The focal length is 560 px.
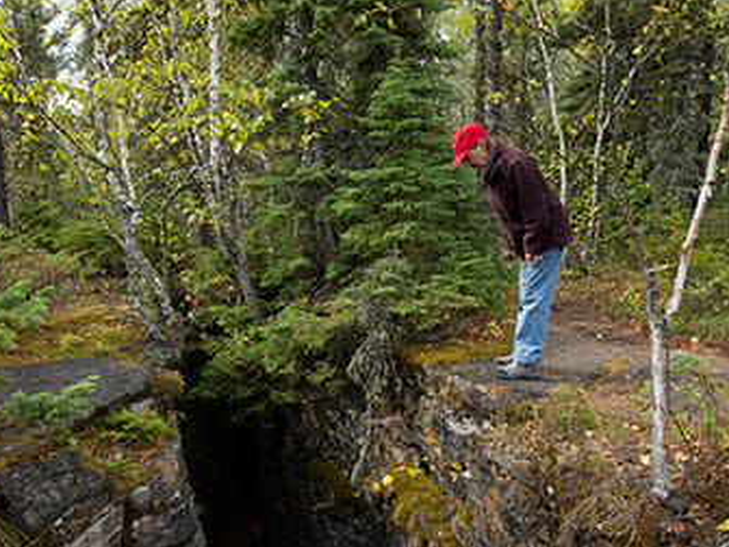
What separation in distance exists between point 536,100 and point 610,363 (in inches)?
530

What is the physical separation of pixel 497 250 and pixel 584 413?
430 cm

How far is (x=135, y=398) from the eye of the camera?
219 inches

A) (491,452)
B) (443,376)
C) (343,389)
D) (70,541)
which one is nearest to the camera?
(70,541)

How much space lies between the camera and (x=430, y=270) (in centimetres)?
803

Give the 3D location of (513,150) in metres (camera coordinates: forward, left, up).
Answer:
(5.48, -1.41, 1.10)

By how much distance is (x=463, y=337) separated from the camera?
7.54 metres

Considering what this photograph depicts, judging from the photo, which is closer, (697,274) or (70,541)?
(70,541)

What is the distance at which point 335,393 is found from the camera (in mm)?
7984

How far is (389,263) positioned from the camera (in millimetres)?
7617

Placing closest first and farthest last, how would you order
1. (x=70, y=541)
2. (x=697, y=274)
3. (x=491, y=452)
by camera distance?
1. (x=70, y=541)
2. (x=491, y=452)
3. (x=697, y=274)

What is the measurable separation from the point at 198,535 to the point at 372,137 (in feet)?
19.8

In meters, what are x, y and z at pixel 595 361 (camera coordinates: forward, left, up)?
(6.39, -2.70, -1.08)

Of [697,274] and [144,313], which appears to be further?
[697,274]

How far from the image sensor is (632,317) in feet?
26.9

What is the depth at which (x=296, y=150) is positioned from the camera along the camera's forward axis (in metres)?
10.2

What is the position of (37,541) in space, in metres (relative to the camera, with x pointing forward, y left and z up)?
(3.67, 2.27, -1.89)

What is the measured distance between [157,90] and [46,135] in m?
1.65

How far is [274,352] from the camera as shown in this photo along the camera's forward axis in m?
7.49

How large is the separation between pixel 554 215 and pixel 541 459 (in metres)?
2.25

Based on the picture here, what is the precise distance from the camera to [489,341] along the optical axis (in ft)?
23.6

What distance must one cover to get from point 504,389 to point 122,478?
3.69 m

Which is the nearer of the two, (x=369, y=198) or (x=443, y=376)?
(x=443, y=376)
